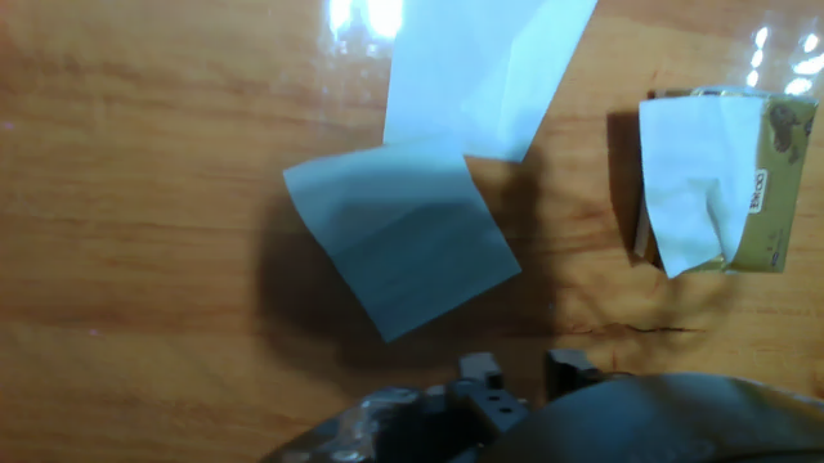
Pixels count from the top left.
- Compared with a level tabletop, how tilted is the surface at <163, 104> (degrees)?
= 0
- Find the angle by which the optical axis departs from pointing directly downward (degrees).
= 15
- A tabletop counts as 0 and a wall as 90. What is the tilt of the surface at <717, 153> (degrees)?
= 7
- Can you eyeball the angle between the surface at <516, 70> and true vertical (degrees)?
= 89
